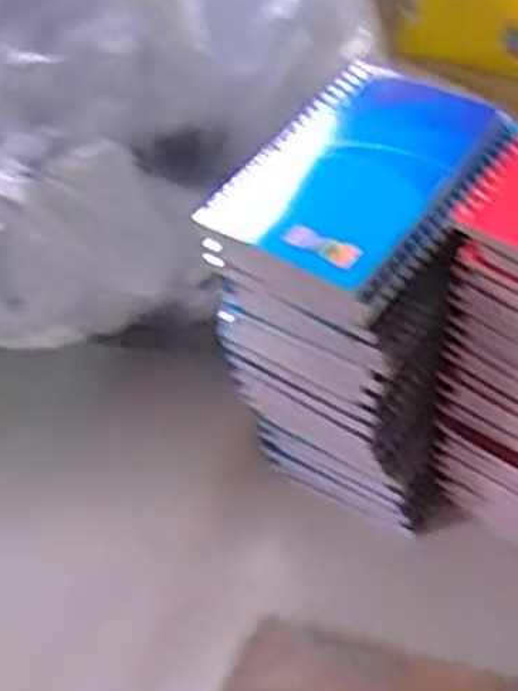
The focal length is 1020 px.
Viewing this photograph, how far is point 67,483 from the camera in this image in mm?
588

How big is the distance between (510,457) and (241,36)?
28.6 cm

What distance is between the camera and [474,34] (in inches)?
28.84

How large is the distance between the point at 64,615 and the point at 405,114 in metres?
0.309

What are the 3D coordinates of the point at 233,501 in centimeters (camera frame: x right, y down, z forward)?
(-1.3, 8.5, 56.9)

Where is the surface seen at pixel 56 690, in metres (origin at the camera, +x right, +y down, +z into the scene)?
(-0.098, 0.167, 0.522)

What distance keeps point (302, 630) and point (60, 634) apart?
124mm

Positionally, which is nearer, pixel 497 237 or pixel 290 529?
pixel 497 237

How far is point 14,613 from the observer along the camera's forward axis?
55.4 cm

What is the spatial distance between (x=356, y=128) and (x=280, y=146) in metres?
0.035

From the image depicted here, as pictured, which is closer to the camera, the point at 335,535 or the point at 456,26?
the point at 335,535

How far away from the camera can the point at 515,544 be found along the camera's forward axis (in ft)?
1.730

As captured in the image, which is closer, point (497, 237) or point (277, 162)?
point (497, 237)

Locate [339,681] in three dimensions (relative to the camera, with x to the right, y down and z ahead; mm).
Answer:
(40, 162, 504)

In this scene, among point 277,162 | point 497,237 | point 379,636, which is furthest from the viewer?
point 379,636

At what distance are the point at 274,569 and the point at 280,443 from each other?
0.067m

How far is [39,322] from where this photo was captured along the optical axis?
568 mm

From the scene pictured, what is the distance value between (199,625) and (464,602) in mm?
134

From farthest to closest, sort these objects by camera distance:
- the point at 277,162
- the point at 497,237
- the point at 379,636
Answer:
the point at 379,636
the point at 277,162
the point at 497,237

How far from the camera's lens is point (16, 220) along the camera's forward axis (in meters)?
0.522

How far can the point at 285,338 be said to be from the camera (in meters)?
0.469

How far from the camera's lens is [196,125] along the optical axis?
592 millimetres

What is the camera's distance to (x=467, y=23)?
0.732 metres
